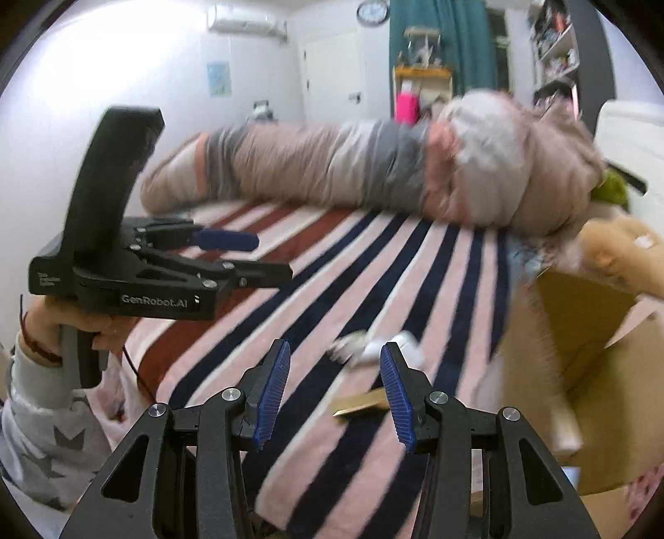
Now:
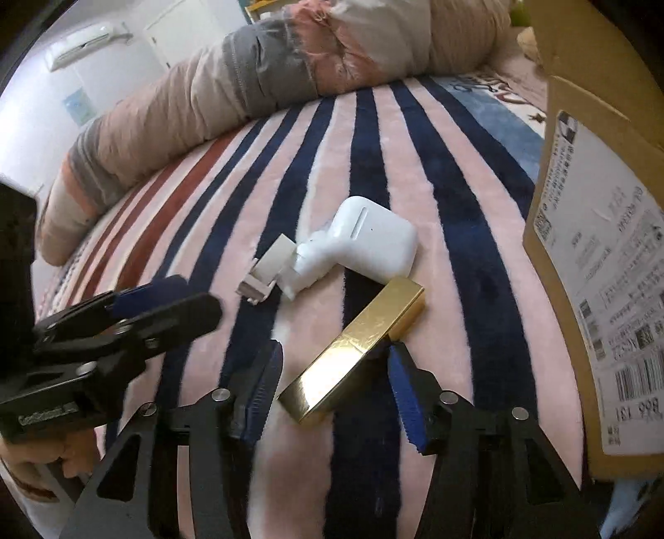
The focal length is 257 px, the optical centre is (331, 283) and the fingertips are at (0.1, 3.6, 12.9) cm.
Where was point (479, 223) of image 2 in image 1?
[461, 371]
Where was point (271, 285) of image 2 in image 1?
[348, 356]
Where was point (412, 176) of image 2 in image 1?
[442, 328]
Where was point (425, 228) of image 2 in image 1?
[430, 362]
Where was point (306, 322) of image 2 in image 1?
[354, 380]
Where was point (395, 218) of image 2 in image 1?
[419, 350]
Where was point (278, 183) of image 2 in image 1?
[366, 293]
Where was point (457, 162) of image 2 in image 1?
[473, 329]
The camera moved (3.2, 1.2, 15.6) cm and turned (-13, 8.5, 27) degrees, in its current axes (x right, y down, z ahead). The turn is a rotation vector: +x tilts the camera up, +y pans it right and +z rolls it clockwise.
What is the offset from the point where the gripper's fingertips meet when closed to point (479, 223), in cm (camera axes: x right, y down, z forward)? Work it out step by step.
Match in image 1: (461, 371)
Lens distortion: too large to triangulate
Depth ~ 14.7 cm
Right of the camera ~ 9.9 cm
Down from the camera ~ -4.0 cm
From the fingertips = (right, down, depth) - fingertips = (9.9, -4.0, 14.7) - (0.1, 3.6, 12.9) = (9.8, -7.6, 1.8) cm
Would the fingertips close on that exact spot? no
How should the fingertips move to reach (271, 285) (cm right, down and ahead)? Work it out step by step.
Match in image 1: (348, 356)
Lens distortion: small
With the camera's turn undone = (348, 356) rotated by (13, -8.5, -27) degrees = (328, 291)
Parallax in x = 328 - 271 = 57 px
Pixels from centre = 328 - 331 = -3 px
Depth = (focal length * move right - pixels from centre * move ahead) / parallax = (257 * 3.2 - (-3) * 15.6) / 57 = (822.4 - (-46.8)) / 57 = 869.2 / 57 = 15.2 cm
Right of the camera = (x - centre x) * depth / focal length = (271 - 331) * 15.2 / 257 = -3.5 cm
Down from the camera = (y - centre y) * depth / focal length = (285 - 283) * 15.2 / 257 = 0.1 cm
From the fingertips = (right, down, depth) - fingertips = (-3.5, 0.1, 15.2) - (0.1, 3.6, 12.9) = (-3.6, -3.5, 2.3) cm
Would the fingertips close on that exact spot? no
